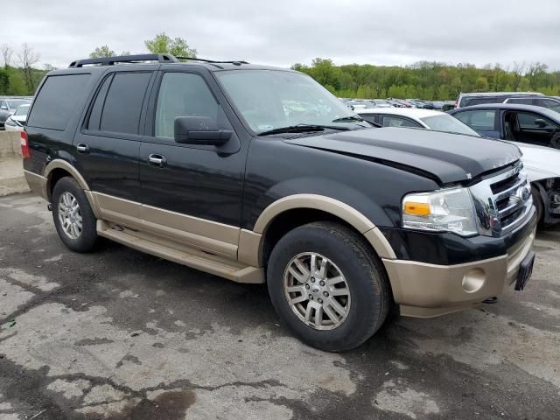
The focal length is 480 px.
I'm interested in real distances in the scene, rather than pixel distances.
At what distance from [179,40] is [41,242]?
42.7 metres

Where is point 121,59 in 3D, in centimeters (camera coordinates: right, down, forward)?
(-158, -149, 479)

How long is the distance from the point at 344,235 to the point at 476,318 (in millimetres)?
1495

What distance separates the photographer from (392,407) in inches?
105

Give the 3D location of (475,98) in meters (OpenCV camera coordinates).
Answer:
(4.78, -2.73, 11.77)

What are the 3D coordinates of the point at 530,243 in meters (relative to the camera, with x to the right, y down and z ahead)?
(1.77, 0.24, 3.40)

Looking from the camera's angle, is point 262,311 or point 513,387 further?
point 262,311

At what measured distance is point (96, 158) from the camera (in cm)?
450

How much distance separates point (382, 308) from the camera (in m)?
2.94

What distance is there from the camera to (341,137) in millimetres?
3428

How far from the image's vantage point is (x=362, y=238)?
9.86 ft

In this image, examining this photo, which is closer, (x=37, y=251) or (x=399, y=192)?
(x=399, y=192)

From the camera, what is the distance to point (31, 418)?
261 centimetres

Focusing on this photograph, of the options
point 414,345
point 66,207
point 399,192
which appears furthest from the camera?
point 66,207

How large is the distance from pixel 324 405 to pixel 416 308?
782mm

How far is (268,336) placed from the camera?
11.4 feet

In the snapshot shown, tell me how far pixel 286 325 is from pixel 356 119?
1.95 metres

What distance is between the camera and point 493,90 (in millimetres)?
59312

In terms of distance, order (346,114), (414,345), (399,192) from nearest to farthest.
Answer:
(399,192), (414,345), (346,114)

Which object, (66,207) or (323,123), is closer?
(323,123)

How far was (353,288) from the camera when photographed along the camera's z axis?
9.70ft

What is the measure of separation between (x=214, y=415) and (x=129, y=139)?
253 centimetres

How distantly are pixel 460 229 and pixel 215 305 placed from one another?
212 cm
